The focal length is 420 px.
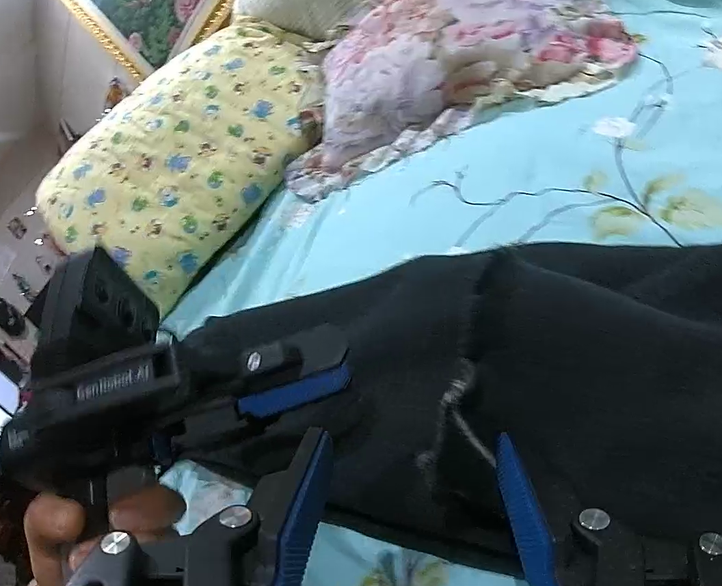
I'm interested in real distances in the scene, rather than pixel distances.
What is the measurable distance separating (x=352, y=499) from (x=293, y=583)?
11.8 cm

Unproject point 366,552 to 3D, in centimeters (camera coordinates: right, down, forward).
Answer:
(0.0, 11.7, 16.5)

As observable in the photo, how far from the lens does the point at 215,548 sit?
65 mm

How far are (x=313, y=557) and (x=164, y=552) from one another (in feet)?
0.458

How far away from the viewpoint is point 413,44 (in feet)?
1.403

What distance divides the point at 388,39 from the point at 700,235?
44.9 centimetres

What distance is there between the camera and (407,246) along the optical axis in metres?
0.329

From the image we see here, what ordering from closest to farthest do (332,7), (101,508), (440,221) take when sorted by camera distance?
(101,508) < (440,221) < (332,7)

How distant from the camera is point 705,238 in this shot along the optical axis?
14.8cm

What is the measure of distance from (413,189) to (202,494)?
321 millimetres

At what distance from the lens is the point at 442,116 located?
16.78 inches

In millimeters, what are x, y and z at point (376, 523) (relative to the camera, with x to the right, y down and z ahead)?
(5, 103, 170)

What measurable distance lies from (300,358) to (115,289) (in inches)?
4.72

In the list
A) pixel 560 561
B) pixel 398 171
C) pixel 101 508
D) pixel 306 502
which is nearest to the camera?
pixel 560 561

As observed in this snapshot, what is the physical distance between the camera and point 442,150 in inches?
15.80

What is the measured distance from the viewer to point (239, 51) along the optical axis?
0.623 m

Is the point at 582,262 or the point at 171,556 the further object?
the point at 582,262

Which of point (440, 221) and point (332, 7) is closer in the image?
point (440, 221)

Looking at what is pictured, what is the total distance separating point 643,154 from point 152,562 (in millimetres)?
303

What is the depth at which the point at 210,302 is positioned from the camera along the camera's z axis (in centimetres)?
54.5

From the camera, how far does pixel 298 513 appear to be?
0.082 m

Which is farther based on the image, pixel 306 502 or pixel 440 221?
pixel 440 221

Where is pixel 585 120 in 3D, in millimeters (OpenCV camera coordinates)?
(171, -141, 278)
